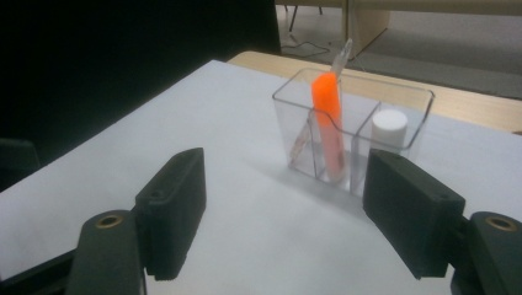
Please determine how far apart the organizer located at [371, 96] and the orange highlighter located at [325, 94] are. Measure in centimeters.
Roughly 6.5cm.

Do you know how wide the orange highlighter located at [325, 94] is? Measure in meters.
0.019m

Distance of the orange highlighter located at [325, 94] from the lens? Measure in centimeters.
Its depth is about 22.0cm.

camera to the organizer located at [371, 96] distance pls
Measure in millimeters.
That's 257mm.

